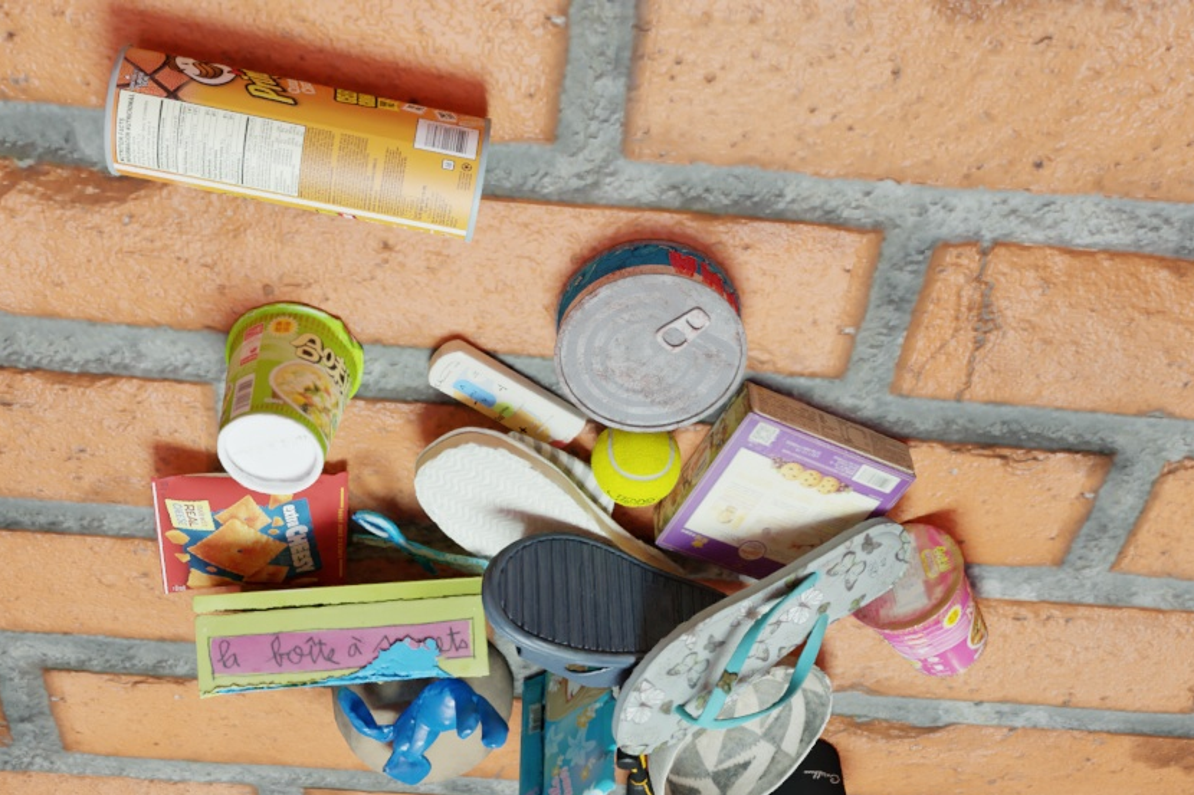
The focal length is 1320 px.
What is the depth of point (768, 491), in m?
0.981
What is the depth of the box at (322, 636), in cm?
102.9
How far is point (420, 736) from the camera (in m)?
1.015
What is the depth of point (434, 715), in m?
1.122
